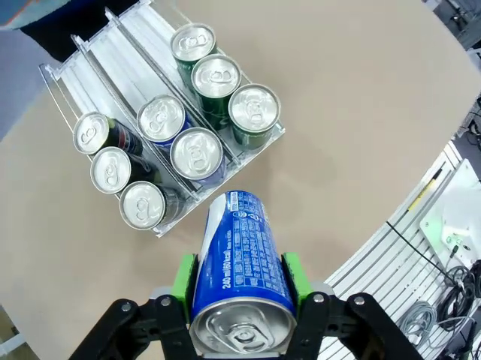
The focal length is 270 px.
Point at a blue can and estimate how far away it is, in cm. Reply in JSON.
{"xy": [162, 118], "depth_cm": 26.1}
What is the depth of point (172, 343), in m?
0.077
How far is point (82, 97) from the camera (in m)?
0.399
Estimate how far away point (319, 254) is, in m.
0.394
